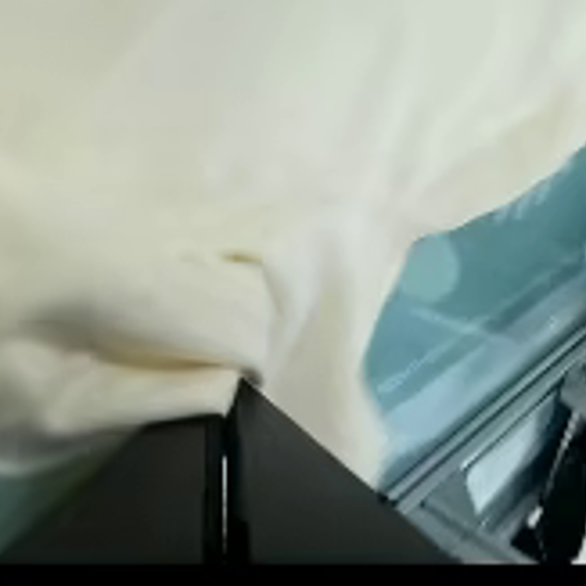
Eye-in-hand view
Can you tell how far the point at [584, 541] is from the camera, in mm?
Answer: Maybe 627 mm.
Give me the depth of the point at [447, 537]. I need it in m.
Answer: About 0.408 m from the camera.
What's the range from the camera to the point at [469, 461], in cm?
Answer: Estimated at 46.0 cm.
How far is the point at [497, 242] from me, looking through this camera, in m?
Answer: The depth is 0.394 m.
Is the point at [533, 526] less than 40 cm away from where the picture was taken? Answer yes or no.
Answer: no
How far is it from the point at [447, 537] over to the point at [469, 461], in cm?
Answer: ~6.1 cm
